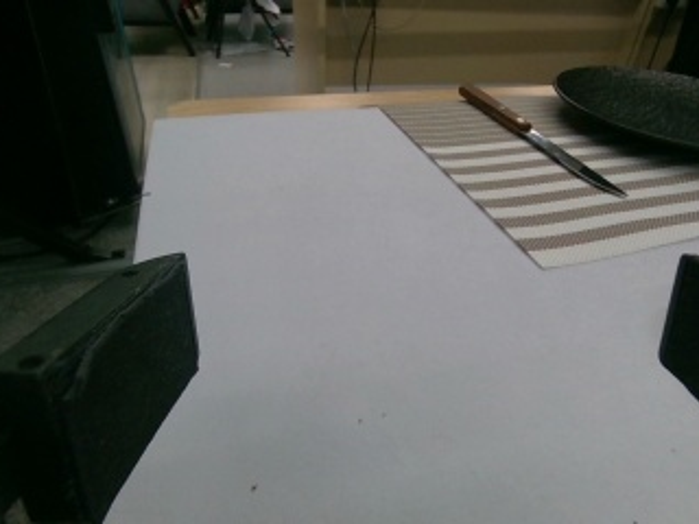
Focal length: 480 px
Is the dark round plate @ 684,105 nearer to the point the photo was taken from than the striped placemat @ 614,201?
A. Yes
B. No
B
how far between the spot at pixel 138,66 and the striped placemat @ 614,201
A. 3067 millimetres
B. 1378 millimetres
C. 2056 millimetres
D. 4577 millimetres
A
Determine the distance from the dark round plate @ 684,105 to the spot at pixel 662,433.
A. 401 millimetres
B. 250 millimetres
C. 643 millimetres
A
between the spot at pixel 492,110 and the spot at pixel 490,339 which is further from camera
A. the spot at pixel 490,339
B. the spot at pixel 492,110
B
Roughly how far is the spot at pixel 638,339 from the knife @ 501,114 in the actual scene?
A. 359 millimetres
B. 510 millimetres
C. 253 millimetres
C
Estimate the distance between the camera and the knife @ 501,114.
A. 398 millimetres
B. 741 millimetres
A
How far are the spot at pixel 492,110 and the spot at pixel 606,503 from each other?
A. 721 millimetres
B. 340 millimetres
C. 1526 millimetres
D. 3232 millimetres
B
